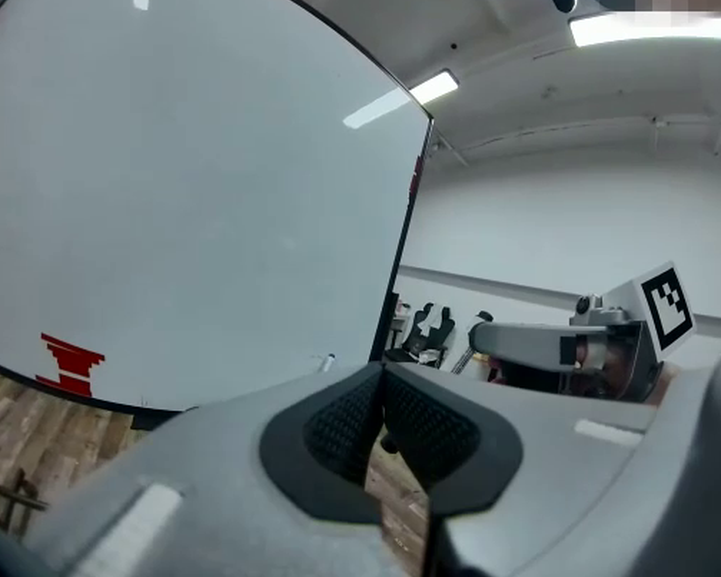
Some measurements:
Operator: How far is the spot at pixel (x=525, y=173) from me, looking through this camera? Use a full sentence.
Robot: In this image, the depth of the spot at pixel (x=525, y=173) is roughly 2.03 m.
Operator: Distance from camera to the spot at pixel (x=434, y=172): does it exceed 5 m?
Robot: no
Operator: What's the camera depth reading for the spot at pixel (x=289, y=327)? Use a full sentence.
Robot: In camera coordinates, the spot at pixel (x=289, y=327) has a depth of 0.44 m.
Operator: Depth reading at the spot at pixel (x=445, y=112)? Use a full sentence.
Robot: Measured from the camera, the spot at pixel (x=445, y=112) is 2.06 m away.
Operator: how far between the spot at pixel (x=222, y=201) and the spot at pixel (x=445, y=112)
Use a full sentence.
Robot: The Euclidean distance from the spot at pixel (x=222, y=201) to the spot at pixel (x=445, y=112) measures 3.01 m.
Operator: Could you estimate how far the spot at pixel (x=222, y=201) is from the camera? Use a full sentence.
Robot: Seen from the camera, the spot at pixel (x=222, y=201) lies at a depth of 0.32 m.
